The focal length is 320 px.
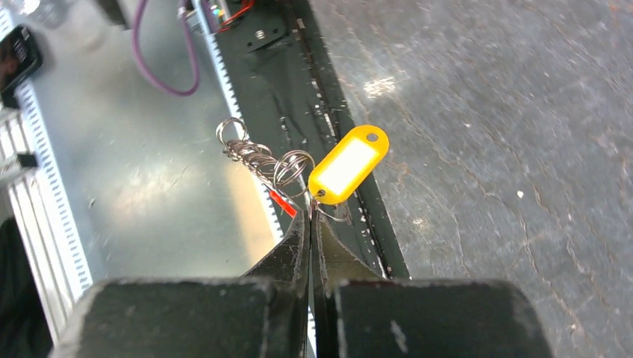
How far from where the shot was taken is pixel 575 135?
350 millimetres

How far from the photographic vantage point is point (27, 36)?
0.53 m

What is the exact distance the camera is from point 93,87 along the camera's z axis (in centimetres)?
51.8

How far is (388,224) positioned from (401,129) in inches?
4.77

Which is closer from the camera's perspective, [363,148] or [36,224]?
[363,148]

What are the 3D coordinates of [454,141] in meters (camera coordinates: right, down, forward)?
(0.167, -0.046, 0.383)

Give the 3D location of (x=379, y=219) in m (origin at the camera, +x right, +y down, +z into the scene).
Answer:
(0.082, 0.051, 0.413)

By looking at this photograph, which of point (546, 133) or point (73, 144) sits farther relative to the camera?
point (73, 144)

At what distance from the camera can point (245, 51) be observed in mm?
441

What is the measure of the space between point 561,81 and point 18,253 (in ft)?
3.51

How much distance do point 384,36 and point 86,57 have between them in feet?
1.55

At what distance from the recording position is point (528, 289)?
0.37 metres

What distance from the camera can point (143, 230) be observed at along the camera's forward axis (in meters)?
0.50

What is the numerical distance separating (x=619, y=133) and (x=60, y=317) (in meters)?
0.85

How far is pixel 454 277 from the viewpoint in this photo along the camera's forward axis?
1.275 ft

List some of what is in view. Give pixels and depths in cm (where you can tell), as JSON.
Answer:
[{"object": "red tag", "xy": [281, 201]}, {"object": "yellow key tag", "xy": [348, 164], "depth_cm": 15.1}, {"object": "keyring", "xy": [261, 158]}]

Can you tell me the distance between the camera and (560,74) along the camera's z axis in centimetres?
35.2

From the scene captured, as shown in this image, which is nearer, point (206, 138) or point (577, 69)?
point (577, 69)
